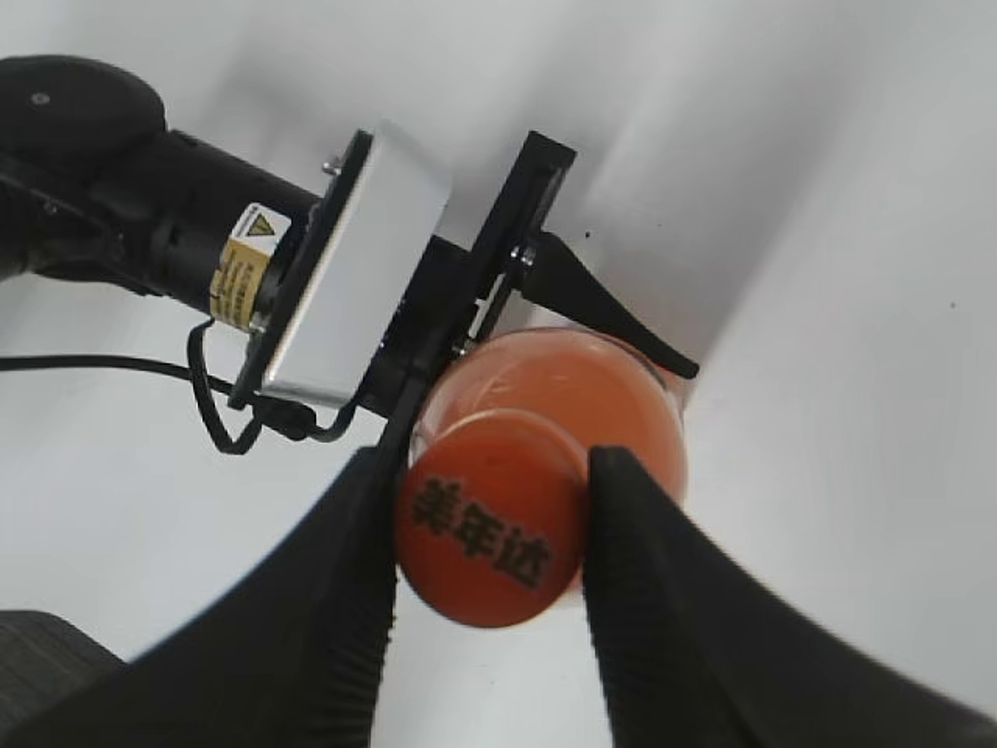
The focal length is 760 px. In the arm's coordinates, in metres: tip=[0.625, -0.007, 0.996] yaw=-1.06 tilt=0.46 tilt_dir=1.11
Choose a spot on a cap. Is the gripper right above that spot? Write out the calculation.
Cap: pixel (491, 538)
Going straight down, the gripper lands at: (494, 508)
Error right in the picture: about 0.003 m
Error up in the picture: about -0.001 m
Picture right, in the arm's axes = (cos(yaw), sin(yaw)) = (cos(-1.06), sin(-1.06)) = (0.489, -0.872)
Picture up, in the arm's axes = (-sin(yaw), cos(yaw)) = (0.872, 0.489)
Move = error right * picture right + error up * picture up = 0.003 * (0.489, -0.872) + (-0.001) * (0.872, 0.489) = (0.001, -0.003) m
Target = tip + move = (0.625, -0.007) + (0.001, -0.003) = (0.626, -0.010) m
Distance to move = sqrt(0.001^2 + (-0.003)^2) = 0.003 m
Lined up (within 0.02 m)? 0.003 < 0.02, so yes
